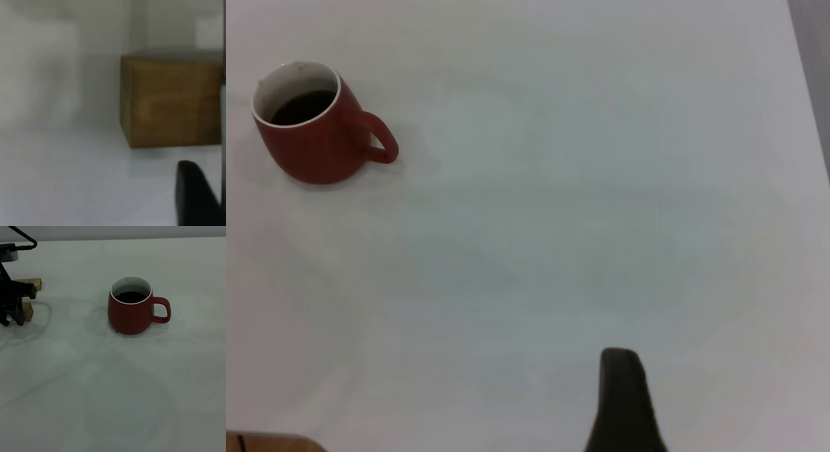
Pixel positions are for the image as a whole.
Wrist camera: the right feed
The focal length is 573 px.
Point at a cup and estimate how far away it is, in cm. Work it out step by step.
Location: (315, 140)
Edge pixels: (274, 160), (355, 99)
Size in the image = sqrt((355 - 274)^2 + (160 - 99)^2) = 101 px
Actual size: about 9.5 cm
Depth = focal length * actual size / size in the image = 573 * 9.5 / 101 = 53.9 cm
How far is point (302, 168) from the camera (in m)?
0.539
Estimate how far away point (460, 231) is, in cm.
54.1
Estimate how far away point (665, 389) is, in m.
0.467
